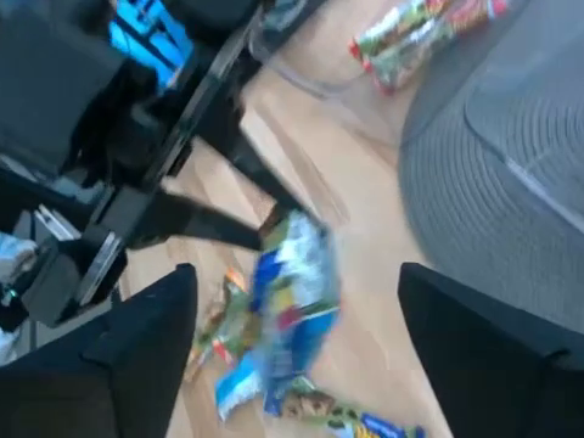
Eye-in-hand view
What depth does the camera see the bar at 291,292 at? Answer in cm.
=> around 12.0cm
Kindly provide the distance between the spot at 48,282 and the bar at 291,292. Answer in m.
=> around 0.116m
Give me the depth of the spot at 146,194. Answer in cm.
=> around 17.2cm
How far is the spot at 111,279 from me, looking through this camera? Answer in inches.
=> around 8.4in
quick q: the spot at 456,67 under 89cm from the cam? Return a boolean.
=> true
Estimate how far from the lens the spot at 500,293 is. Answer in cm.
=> around 28.4cm
